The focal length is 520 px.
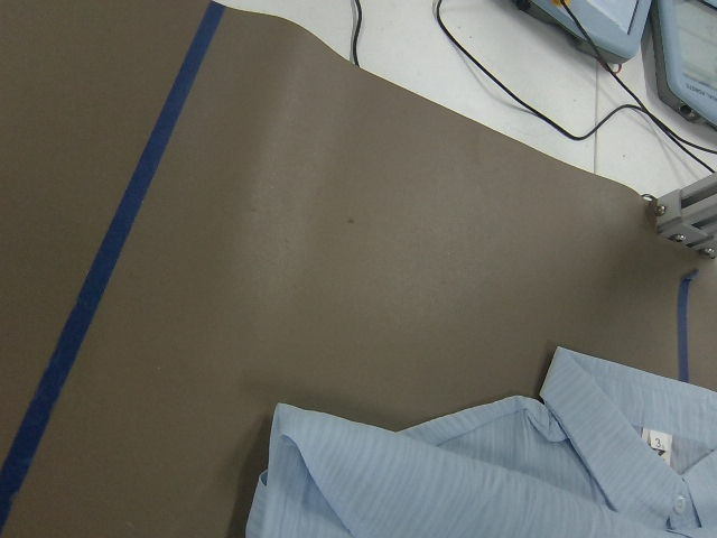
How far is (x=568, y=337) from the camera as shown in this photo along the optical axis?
0.358m

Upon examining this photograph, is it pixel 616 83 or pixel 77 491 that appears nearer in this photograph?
pixel 77 491

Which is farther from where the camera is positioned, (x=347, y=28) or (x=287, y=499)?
(x=347, y=28)

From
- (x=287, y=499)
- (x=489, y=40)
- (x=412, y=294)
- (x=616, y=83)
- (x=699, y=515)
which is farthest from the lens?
(x=616, y=83)

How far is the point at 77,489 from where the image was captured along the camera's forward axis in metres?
0.229

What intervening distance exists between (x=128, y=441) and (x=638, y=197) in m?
0.407

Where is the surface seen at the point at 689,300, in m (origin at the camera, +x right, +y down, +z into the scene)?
(0.263, 0.023, 0.413)

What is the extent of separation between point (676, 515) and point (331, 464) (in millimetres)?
246

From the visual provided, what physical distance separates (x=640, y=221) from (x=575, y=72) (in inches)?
11.28

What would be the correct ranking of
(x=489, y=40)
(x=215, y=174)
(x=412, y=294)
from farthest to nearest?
(x=489, y=40), (x=412, y=294), (x=215, y=174)

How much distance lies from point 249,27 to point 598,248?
29.5 cm

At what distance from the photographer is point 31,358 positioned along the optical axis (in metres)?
0.238

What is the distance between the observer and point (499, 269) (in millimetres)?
354

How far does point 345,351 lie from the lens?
11.64 inches

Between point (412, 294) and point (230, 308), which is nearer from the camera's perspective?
point (230, 308)

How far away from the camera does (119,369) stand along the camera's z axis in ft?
0.822

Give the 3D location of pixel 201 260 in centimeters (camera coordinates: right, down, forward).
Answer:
(-8.5, -0.6, 28.1)

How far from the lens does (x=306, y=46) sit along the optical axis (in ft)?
1.157

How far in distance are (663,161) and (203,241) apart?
1.915ft

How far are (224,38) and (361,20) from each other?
0.236 meters

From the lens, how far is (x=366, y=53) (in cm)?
51.4

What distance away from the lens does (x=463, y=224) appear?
0.355 metres

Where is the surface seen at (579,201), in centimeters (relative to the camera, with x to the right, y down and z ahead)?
(17.1, -5.5, 40.3)
